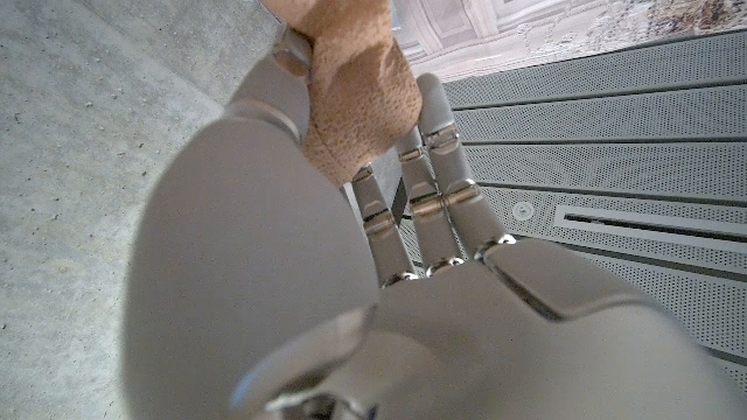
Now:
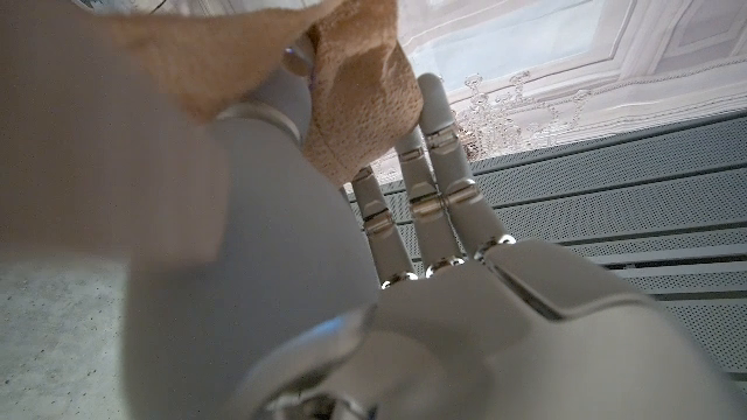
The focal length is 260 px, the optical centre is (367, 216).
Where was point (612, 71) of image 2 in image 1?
out of view
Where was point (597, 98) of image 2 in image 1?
out of view
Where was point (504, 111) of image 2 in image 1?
out of view
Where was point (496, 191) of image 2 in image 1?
[658, 120]
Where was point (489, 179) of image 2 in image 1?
[653, 101]
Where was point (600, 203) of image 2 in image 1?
out of view
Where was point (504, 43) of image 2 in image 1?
out of view
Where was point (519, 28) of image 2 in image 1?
out of view
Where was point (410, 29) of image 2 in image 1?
out of view
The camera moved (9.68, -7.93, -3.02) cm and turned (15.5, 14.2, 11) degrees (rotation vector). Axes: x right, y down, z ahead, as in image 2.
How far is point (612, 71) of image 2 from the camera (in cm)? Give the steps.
In image 1: out of view, so can't triangulate
Depth by eye ~ 32.2 cm
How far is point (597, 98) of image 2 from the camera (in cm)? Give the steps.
In image 1: out of view, so can't triangulate
Depth by eye ~ 36.0 cm
